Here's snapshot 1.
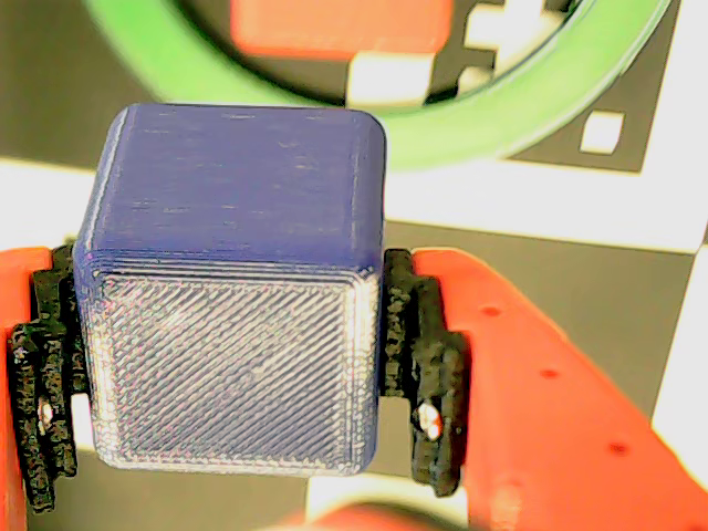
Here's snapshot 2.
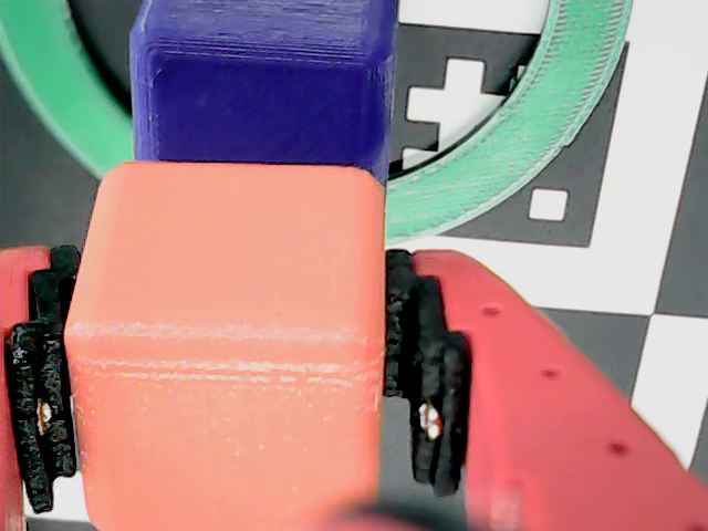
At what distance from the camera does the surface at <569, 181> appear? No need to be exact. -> around 10 cm
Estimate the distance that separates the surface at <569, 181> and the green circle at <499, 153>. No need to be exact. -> around 1 cm
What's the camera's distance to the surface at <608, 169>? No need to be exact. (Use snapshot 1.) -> around 10 cm
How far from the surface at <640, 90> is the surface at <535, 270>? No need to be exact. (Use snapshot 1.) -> around 3 cm
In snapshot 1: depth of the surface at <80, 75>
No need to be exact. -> around 10 cm
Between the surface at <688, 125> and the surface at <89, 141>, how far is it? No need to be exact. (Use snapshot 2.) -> around 8 cm
